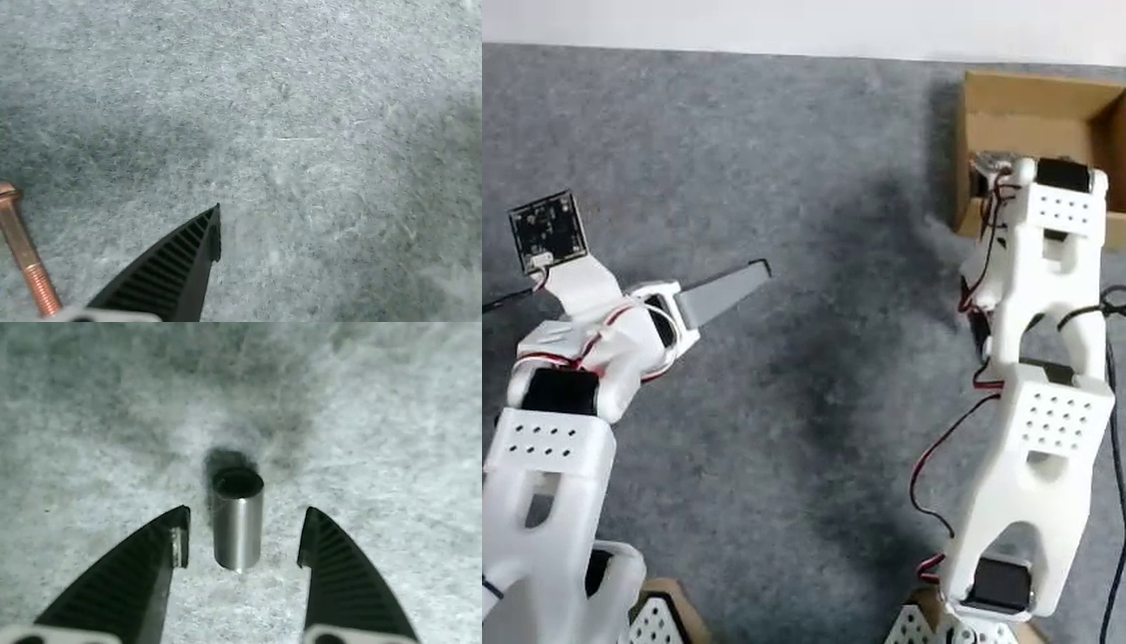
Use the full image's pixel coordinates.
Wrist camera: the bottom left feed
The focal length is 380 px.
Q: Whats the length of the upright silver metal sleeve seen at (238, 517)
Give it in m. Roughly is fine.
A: 0.04 m
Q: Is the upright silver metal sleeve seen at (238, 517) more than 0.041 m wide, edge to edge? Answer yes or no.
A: No
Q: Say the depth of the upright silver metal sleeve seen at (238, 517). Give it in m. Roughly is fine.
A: 0.13 m
